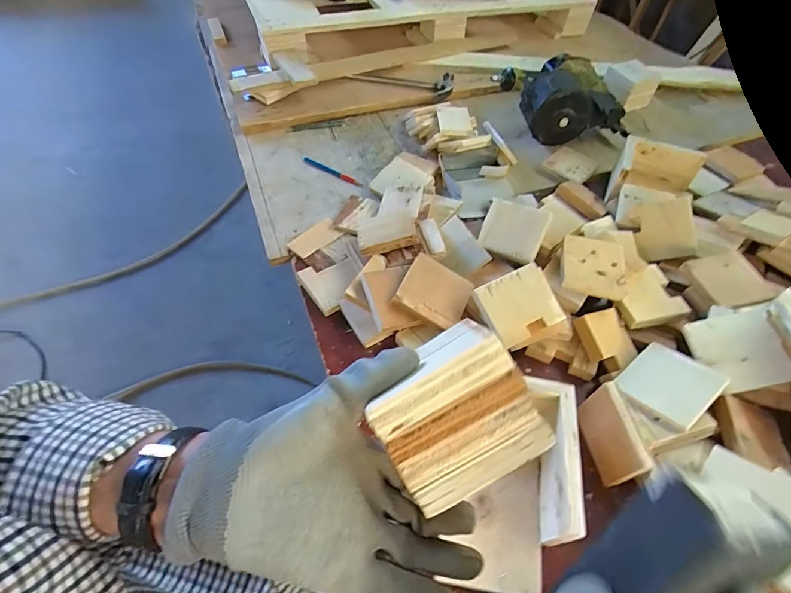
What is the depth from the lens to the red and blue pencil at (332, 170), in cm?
76.6
